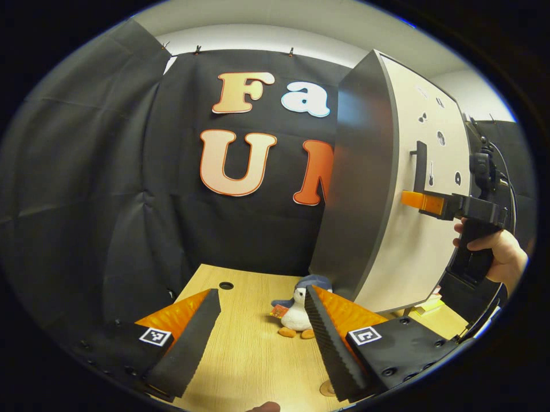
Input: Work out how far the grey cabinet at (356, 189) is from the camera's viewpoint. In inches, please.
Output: approximately 17.6 inches
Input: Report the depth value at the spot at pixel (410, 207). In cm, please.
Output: approximately 31.4 centimetres
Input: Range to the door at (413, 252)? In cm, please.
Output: approximately 34.1 centimetres
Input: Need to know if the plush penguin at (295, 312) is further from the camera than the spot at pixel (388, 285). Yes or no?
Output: yes
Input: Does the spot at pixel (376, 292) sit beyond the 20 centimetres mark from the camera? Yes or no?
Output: yes
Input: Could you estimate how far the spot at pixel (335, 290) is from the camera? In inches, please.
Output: approximately 16.9 inches
